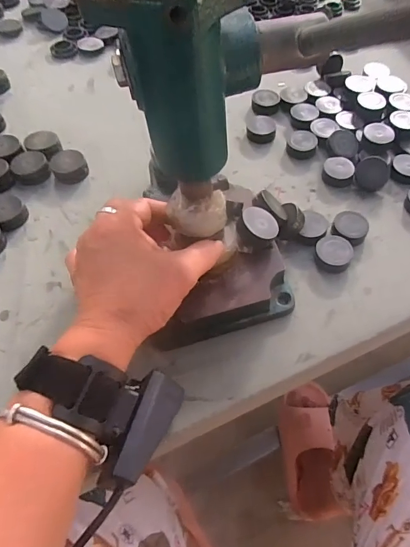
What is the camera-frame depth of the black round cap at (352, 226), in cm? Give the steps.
Edges: (333, 218), (366, 236)
Real size across the line of sight ≈ 3.5 cm
Apparent size = √((366 - 333)² + (236 - 218)²) = 38 px
Focal length ≈ 400 px
Depth = focal length · real size / apparent size = 400 · 3.5 / 38 = 36.8 cm
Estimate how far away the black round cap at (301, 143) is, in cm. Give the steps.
Edges: (286, 145), (317, 145)
Real size across the line of sight ≈ 3.5 cm
Apparent size = 317 - 286 = 31 px
Depth = focal length · real size / apparent size = 400 · 3.5 / 31 = 45.2 cm
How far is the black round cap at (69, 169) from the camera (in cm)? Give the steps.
Edges: (49, 166), (88, 166)
Real size across the line of sight ≈ 3.9 cm
Apparent size = 88 - 49 = 39 px
Depth = focal length · real size / apparent size = 400 · 3.9 / 39 = 40.0 cm
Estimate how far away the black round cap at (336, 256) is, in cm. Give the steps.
Edges: (314, 253), (353, 253)
Real size across the line of sight ≈ 3.6 cm
Apparent size = 353 - 314 = 39 px
Depth = focal length · real size / apparent size = 400 · 3.6 / 39 = 36.9 cm
